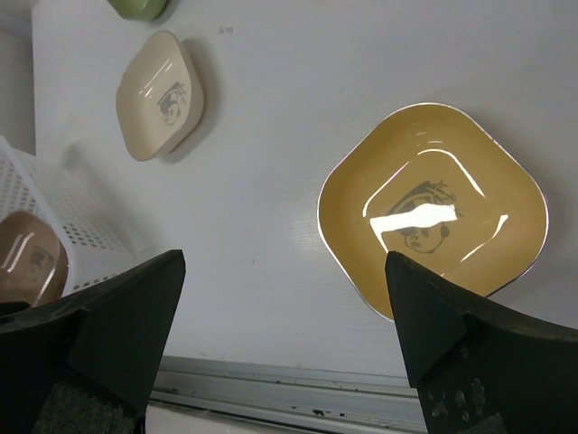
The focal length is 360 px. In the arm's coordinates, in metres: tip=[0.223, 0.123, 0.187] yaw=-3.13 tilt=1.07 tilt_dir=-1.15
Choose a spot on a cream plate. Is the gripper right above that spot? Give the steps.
Cream plate: pixel (159, 94)
Spot straight below the gripper: (415, 249)
Gap right in the picture: about -0.342 m
Gap up in the picture: about 0.203 m
Picture right, in the arm's axes = (cos(yaw), sin(yaw)) = (cos(-3.13), sin(-3.13)) = (-1.000, -0.012)
Picture up, in the arm's axes = (-sin(yaw), cos(yaw)) = (0.012, -1.000)
Move = gap right * picture right + gap up * picture up = -0.342 * (-1.000, -0.012) + 0.203 * (0.012, -1.000) = (0.344, -0.199) m
Goal = tip + move = (0.223, 0.123) + (0.344, -0.199) = (0.567, -0.076) m
Distance to move = sqrt(0.344^2 + (-0.199)^2) = 0.397 m
Lined up (within 0.02 m)? 0.397 >= 0.02, so no
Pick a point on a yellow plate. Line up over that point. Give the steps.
Yellow plate: pixel (428, 190)
Spot straight below the gripper: (415, 249)
Gap right in the picture: about 0.012 m
Gap up in the picture: about 0.047 m
Picture right, in the arm's axes = (cos(yaw), sin(yaw)) = (cos(-3.13), sin(-3.13)) = (-1.000, -0.012)
Picture up, in the arm's axes = (-sin(yaw), cos(yaw)) = (0.012, -1.000)
Move = gap right * picture right + gap up * picture up = 0.012 * (-1.000, -0.012) + 0.047 * (0.012, -1.000) = (-0.011, -0.047) m
Goal = tip + move = (0.223, 0.123) + (-0.011, -0.047) = (0.212, 0.076) m
Distance to move = sqrt((-0.011)^2 + (-0.047)^2) = 0.048 m
Already lined up (within 0.02 m)? 0.048 >= 0.02, so no
